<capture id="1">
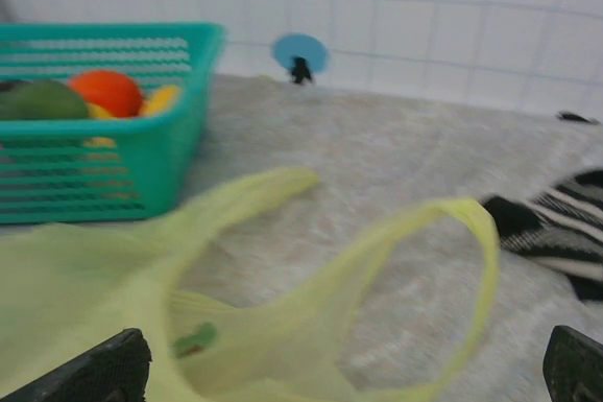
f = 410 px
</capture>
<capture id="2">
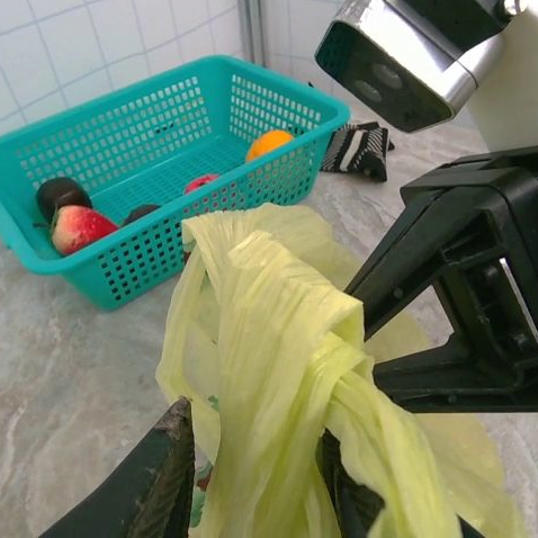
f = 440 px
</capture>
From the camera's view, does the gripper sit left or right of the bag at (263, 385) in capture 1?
Right.

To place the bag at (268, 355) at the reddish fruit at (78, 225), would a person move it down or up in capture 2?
Up.

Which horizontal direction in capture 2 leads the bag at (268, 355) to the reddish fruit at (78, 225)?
Left.

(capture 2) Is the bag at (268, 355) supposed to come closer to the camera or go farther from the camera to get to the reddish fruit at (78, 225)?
Farther.

